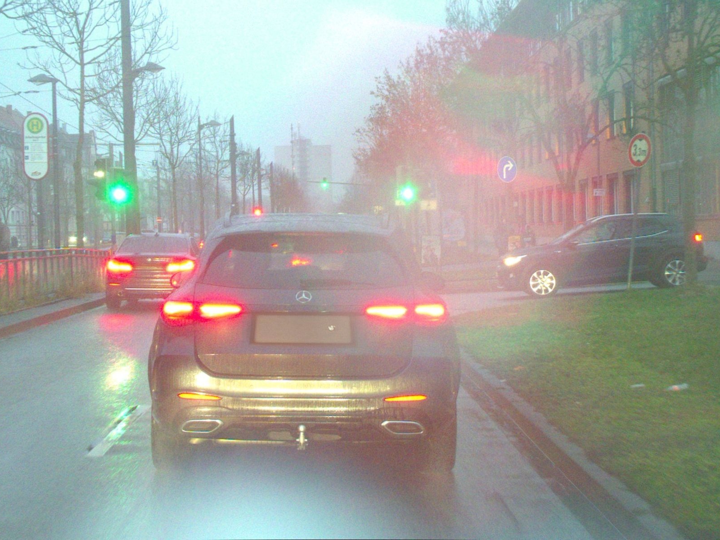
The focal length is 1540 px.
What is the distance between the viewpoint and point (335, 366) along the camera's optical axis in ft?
27.5

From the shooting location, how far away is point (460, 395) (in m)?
8.48

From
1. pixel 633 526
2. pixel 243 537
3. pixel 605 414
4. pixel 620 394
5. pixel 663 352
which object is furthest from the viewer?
pixel 663 352

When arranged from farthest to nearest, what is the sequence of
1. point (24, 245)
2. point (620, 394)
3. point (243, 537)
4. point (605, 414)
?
point (24, 245) → point (620, 394) → point (605, 414) → point (243, 537)

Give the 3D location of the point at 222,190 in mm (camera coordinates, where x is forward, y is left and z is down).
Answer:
(8392, 747, -432)

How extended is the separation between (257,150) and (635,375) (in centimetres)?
662

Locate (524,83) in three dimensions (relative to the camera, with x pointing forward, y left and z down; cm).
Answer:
(3522, -375, -423)

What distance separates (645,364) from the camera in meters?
14.8

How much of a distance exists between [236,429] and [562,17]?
27709mm

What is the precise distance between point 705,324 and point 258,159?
12212 mm

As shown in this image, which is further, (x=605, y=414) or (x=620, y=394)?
(x=620, y=394)

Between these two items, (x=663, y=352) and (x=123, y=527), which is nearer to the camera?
(x=123, y=527)

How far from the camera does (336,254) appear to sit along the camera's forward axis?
27.6 feet

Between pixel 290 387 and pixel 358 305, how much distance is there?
1.90 feet

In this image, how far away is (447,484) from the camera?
833 centimetres

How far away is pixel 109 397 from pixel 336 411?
1.23m

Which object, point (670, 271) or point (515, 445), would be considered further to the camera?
point (670, 271)

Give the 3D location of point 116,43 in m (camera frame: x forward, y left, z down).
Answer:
(37.92, 6.01, -5.56)

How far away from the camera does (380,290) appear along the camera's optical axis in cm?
841

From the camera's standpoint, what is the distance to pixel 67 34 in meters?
37.6

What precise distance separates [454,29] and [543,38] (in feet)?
8.15

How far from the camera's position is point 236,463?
8.30 metres

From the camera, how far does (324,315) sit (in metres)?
8.39
